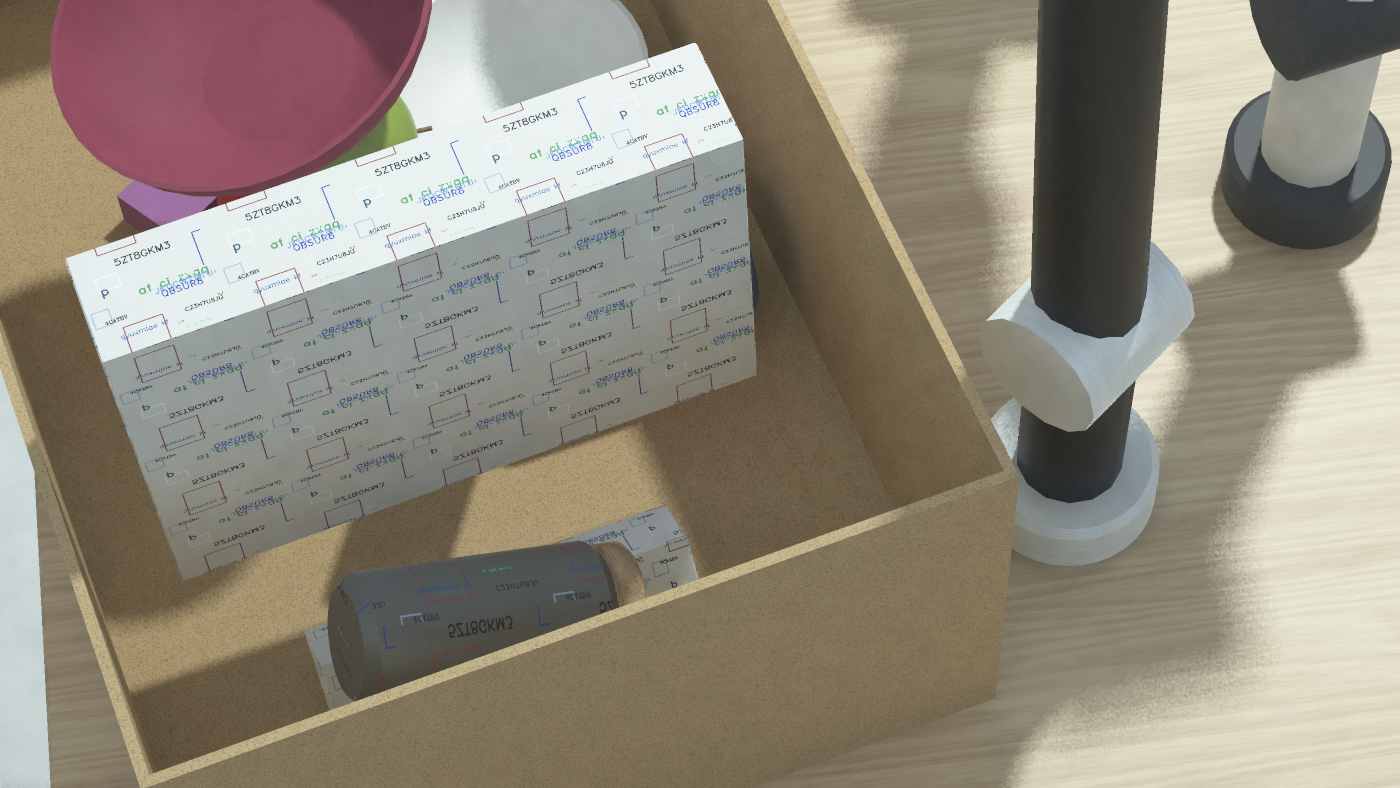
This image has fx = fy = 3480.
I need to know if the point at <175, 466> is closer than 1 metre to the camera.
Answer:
no
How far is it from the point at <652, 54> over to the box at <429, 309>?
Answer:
0.43 metres
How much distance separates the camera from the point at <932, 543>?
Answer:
1.54 metres
